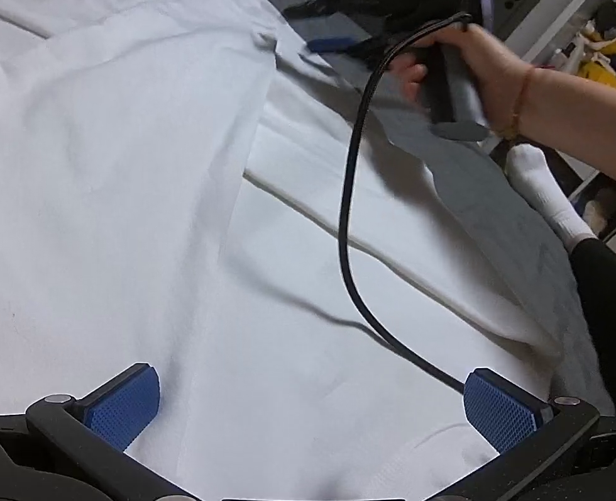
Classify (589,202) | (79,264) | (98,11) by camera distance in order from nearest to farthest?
1. (79,264)
2. (98,11)
3. (589,202)

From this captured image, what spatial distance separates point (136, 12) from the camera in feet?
0.947

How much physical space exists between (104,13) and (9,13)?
72mm

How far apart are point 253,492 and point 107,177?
0.126 meters

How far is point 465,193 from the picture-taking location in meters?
0.451

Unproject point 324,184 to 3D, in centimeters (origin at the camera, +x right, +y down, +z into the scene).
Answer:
(0.9, -3.8, 27.1)

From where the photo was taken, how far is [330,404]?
0.562 feet

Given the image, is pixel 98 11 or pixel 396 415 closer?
pixel 396 415

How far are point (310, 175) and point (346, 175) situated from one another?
31 millimetres

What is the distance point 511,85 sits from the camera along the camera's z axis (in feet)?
1.027

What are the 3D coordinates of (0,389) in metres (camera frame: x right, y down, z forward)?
(-0.082, 0.036, 0.103)

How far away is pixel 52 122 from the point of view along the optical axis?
0.558 feet

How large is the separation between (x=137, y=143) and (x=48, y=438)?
146 mm

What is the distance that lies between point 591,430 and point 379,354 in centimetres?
13.2

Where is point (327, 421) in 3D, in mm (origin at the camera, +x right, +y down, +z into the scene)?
(7, 62, 166)

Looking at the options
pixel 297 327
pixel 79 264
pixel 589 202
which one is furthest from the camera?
pixel 589 202

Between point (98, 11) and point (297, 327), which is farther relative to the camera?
point (98, 11)

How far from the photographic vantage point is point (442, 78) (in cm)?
32.4

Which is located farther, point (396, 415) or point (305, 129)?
point (305, 129)

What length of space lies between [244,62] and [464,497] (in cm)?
32.6

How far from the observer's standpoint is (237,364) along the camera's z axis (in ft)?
0.516

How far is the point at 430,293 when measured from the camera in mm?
264

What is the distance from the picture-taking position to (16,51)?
18.4 cm
